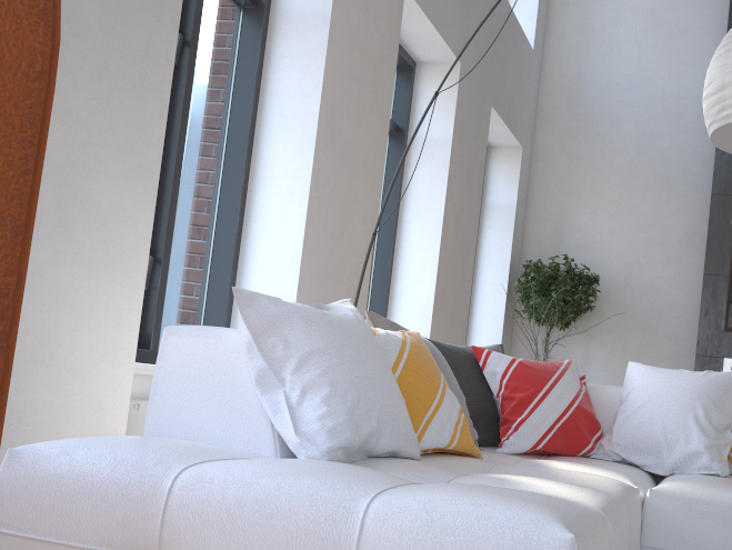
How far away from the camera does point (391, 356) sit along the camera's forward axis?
2868mm

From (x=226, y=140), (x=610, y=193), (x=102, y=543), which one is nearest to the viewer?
(x=102, y=543)

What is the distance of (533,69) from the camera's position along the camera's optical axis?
31.3ft

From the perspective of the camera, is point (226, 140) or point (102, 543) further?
point (226, 140)

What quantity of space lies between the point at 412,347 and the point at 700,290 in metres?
6.73

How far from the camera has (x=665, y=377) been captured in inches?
144

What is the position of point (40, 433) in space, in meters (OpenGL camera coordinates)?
(-1.03, -0.50, -3.15)

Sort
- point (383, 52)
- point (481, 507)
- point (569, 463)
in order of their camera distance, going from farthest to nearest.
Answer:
point (383, 52), point (569, 463), point (481, 507)

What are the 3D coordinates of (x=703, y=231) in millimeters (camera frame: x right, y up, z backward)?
(3156, 407, -9084)

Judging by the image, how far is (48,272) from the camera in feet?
10.3

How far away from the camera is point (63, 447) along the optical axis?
2105mm

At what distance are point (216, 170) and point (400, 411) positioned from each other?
2.68 metres

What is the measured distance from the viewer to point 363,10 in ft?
17.8

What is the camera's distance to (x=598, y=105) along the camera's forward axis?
9.61 metres

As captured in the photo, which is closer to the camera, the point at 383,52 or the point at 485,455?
the point at 485,455

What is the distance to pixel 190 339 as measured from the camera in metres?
2.58

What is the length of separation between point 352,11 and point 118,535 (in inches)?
151

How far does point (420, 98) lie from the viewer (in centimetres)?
728

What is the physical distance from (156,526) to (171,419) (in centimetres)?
63

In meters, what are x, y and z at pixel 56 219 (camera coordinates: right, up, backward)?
(-0.97, 0.17, -3.16)

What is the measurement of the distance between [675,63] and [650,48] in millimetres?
298

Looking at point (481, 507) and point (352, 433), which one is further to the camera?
point (352, 433)

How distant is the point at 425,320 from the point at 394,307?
0.26 meters
